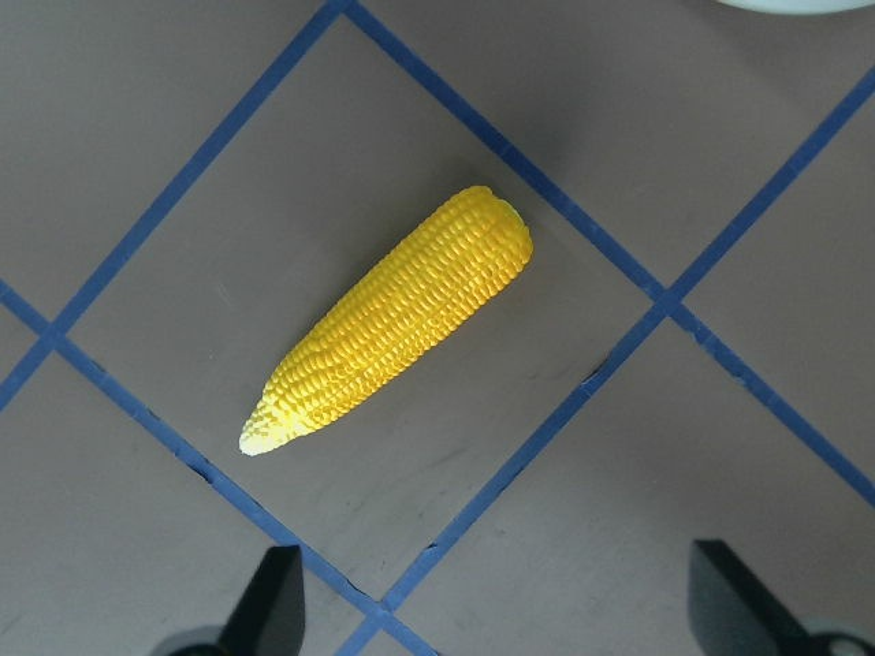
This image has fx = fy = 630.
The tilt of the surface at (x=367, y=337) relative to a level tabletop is 3°.
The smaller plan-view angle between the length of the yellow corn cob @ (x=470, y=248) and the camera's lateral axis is 42°.
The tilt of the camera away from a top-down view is 5°.
